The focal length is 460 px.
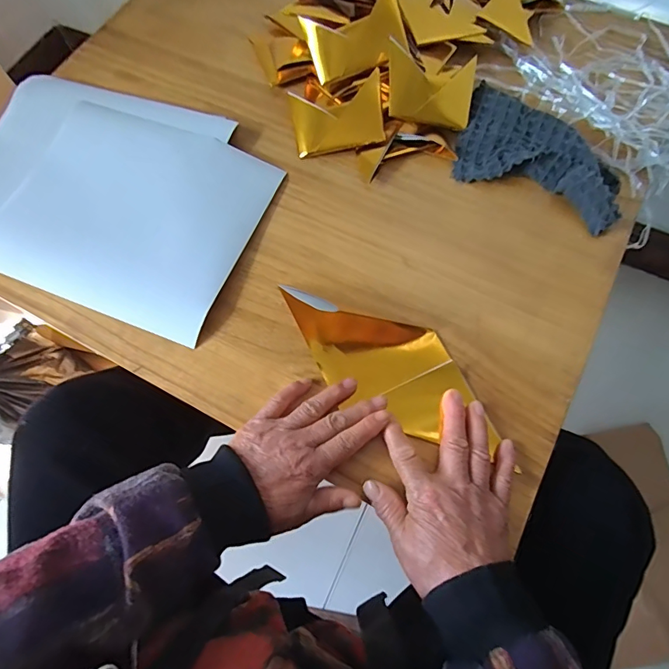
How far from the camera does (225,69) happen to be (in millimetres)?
556

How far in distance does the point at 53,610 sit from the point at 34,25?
124.2 cm

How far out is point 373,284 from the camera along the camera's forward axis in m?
0.439

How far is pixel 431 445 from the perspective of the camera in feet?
1.248

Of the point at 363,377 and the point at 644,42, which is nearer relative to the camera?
the point at 363,377

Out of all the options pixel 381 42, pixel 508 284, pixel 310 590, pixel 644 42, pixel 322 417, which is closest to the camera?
pixel 322 417

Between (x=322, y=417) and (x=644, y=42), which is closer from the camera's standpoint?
(x=322, y=417)

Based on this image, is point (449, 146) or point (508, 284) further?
point (449, 146)

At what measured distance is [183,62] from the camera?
1.840ft

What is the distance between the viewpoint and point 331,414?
0.380 meters

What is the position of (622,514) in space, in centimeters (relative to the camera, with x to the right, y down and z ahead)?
(25.7, 16.1, 40.9)

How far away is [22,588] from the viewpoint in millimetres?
266

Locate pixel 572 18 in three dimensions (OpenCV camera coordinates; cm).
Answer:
(29.0, -38.4, 55.7)

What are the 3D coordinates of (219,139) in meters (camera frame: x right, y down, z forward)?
(-0.122, -0.207, 0.489)

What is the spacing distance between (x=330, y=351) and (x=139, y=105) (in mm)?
336

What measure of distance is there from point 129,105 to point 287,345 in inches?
12.33

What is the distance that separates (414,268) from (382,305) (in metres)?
0.050

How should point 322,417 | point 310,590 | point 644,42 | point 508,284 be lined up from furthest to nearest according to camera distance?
1. point 310,590
2. point 644,42
3. point 508,284
4. point 322,417

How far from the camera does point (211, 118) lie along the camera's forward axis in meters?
0.499

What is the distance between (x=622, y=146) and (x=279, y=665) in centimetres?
56.3

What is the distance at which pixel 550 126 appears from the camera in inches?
18.97

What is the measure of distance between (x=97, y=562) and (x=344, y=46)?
0.521 metres

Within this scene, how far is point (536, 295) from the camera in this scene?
0.431 meters
